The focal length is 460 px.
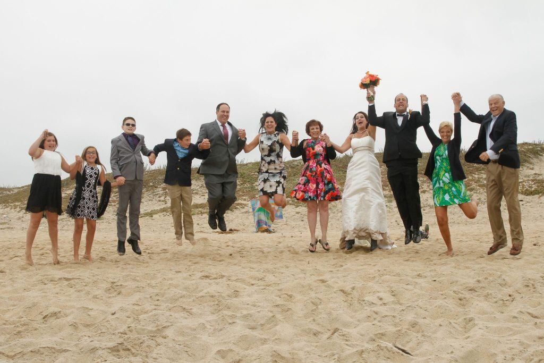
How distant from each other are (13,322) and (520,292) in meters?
4.79

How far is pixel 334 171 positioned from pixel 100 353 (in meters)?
17.8

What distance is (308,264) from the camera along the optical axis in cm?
623

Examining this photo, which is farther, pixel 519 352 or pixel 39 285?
pixel 39 285

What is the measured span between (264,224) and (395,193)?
4.84 m

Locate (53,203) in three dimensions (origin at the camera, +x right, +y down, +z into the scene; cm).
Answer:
(-306, 31, 645)

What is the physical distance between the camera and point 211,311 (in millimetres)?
4297

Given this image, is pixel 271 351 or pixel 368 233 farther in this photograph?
pixel 368 233

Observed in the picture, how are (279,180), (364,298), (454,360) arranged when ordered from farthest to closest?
1. (279,180)
2. (364,298)
3. (454,360)

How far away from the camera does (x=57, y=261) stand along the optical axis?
262 inches

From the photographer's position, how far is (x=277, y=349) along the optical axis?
3.42m

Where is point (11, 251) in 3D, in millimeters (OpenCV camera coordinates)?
(-4526, 1209, 7984)

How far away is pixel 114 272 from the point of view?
5.95 metres

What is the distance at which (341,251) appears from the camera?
732 centimetres

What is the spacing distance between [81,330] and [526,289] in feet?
14.0

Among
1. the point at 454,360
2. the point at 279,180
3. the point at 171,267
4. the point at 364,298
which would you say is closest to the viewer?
the point at 454,360

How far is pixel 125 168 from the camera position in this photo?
719 cm

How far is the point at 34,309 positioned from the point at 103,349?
1.33m

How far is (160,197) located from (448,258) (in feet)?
49.0

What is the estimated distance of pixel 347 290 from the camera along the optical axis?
4.76 meters

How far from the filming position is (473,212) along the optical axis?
646cm

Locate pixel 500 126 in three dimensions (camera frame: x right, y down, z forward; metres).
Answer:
(3.08, -0.75, 6.20)

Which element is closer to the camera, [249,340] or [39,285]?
[249,340]
